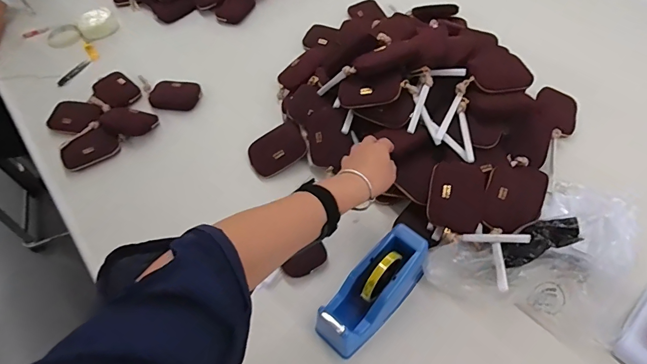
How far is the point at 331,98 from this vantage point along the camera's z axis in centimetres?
79.4

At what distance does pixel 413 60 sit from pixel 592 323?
511 mm

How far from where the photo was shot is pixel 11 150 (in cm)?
123.8

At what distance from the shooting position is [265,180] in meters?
0.793

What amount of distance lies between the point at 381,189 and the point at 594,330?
0.392 m

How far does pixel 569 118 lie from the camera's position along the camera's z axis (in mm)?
818

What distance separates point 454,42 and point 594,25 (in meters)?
0.643

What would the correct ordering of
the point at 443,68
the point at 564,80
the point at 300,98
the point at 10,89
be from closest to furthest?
the point at 443,68 < the point at 300,98 < the point at 10,89 < the point at 564,80

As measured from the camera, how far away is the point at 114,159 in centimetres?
85.7

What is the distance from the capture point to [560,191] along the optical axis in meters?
0.729

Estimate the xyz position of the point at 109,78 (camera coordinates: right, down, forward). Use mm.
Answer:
(-528, -255, 972)

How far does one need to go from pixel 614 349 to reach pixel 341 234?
1.456ft

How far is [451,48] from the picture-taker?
0.739 m

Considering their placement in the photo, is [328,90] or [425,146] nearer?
[425,146]

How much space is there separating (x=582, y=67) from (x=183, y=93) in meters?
1.098

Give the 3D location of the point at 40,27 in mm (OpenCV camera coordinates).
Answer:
(-822, -448, 1143)

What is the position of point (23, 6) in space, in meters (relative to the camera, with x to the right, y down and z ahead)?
(-0.885, -0.517, 1.161)

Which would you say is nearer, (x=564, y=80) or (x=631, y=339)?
(x=631, y=339)

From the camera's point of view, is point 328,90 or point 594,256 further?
point 328,90

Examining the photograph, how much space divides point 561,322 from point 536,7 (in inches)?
37.62

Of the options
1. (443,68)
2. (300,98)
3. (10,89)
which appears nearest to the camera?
(443,68)

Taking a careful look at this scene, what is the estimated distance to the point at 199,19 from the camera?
1.138m

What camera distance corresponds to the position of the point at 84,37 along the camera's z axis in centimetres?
110.9
